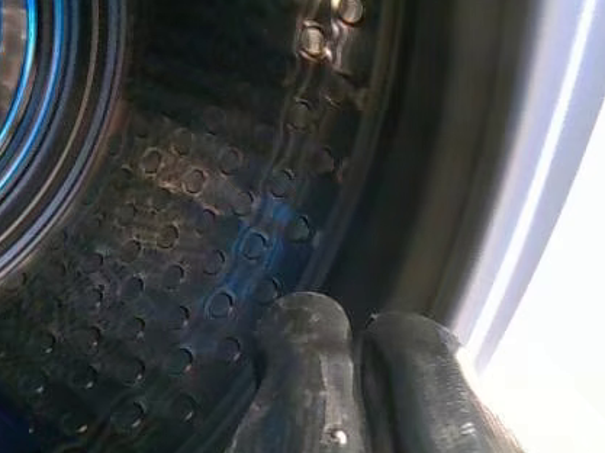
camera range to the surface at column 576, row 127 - 0.199 m.
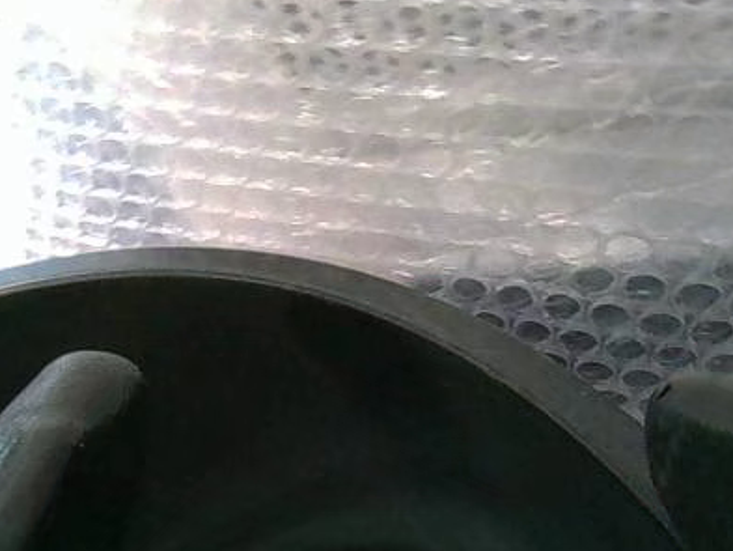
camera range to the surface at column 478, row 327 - 0.144 m.
